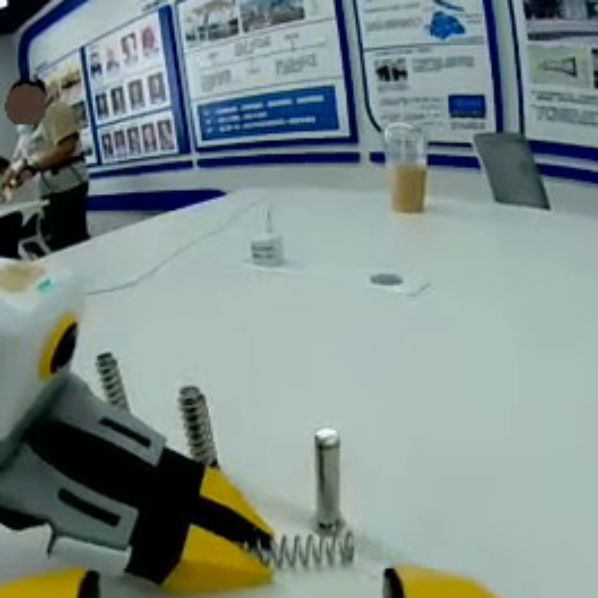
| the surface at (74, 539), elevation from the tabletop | 0.059 m |
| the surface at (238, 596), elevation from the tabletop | 0.000 m |
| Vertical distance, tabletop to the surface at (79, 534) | 0.061 m |
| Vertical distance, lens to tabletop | 0.187 m |
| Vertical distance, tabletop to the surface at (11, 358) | 0.129 m |
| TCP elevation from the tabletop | 0.076 m |
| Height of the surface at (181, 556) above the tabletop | 0.037 m |
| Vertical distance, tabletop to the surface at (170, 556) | 0.038 m |
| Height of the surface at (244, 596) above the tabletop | 0.000 m |
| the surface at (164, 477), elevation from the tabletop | 0.044 m |
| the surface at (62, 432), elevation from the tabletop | 0.074 m |
